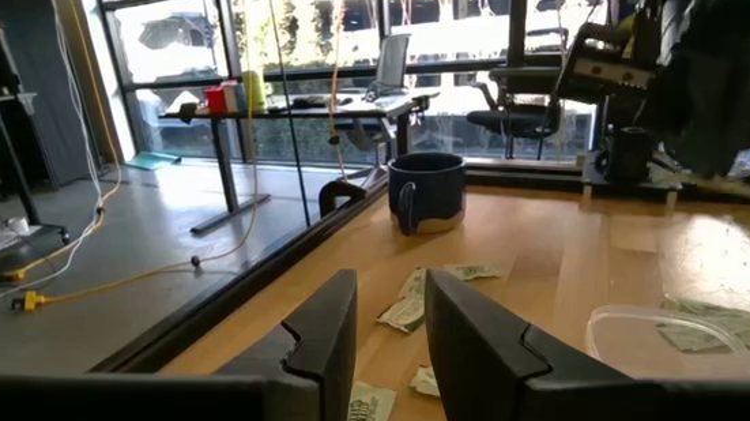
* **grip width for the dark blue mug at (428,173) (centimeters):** 10.0
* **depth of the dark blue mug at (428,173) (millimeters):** 563
